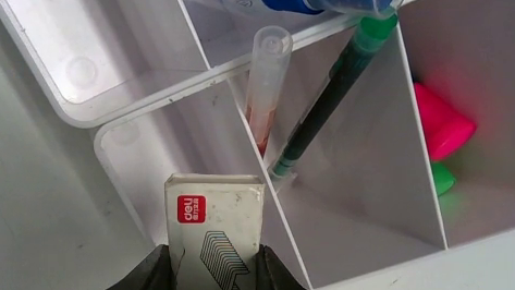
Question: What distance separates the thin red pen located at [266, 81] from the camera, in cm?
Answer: 13.0 cm.

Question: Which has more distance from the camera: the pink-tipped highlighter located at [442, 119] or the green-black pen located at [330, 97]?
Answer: The pink-tipped highlighter.

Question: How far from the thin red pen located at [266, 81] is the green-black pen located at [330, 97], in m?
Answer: 0.035 m.

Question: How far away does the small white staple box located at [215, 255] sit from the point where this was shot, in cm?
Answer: 13.3 cm.

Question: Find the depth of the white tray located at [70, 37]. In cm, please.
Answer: 19.4 cm.

